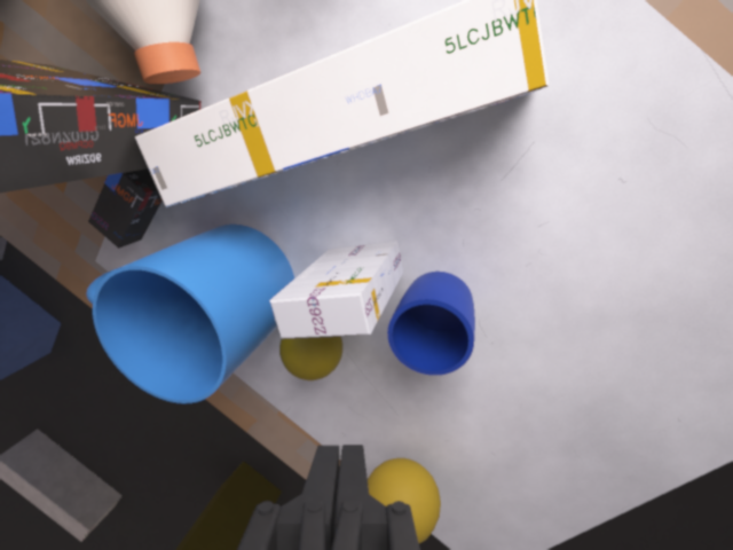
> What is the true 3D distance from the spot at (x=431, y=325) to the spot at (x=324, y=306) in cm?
Approx. 10 centimeters.
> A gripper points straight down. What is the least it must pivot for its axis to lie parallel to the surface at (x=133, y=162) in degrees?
Approx. 0°.
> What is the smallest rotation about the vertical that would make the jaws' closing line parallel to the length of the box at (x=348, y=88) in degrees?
Approx. 17°.
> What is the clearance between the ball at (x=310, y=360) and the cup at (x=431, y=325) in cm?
Approx. 4 centimeters.
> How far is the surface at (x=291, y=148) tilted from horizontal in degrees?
Approx. 0°.
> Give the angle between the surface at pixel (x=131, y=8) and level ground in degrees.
Approx. 34°.
